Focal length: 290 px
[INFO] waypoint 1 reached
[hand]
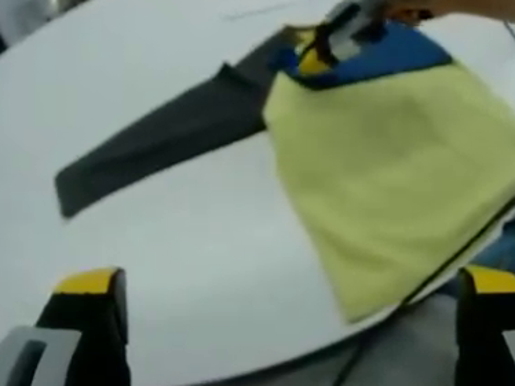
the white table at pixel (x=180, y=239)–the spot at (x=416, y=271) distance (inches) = 9.4
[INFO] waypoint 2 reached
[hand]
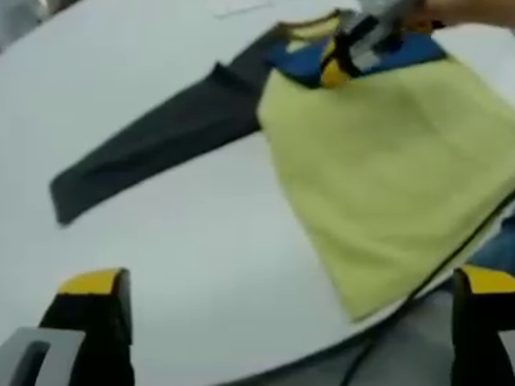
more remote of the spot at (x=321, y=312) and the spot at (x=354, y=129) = spot at (x=354, y=129)
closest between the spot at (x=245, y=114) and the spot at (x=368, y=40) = spot at (x=368, y=40)
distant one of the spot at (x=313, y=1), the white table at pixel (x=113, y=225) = spot at (x=313, y=1)
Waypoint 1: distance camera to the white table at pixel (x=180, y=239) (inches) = 11.9
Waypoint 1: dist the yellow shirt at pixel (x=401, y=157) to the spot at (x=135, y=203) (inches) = 12.5
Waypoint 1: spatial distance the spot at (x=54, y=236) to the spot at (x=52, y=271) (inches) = 1.9
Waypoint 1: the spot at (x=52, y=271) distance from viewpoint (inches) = 11.8
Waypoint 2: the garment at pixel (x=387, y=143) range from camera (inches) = 12.3
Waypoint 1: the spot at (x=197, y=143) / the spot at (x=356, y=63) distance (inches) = 10.3
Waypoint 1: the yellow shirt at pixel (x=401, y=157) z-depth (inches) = 12.0
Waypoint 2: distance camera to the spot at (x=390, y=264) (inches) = 9.9
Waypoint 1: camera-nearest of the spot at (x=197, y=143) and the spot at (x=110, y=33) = spot at (x=197, y=143)
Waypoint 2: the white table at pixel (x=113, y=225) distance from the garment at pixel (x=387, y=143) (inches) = 13.3
